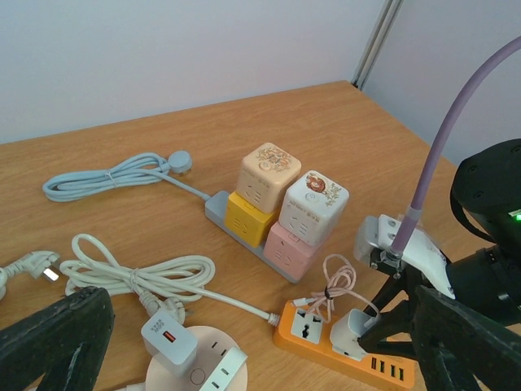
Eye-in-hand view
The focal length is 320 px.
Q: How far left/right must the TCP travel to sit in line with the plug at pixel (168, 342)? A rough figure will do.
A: 8 cm to the left
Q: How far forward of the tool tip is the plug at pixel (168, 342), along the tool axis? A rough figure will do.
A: Approx. 13 cm
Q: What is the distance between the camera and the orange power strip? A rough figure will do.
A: Approx. 35 cm
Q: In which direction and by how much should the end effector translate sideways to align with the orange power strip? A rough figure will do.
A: 14 cm to the right
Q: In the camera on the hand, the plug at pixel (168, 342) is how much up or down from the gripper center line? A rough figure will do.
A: 17 cm down
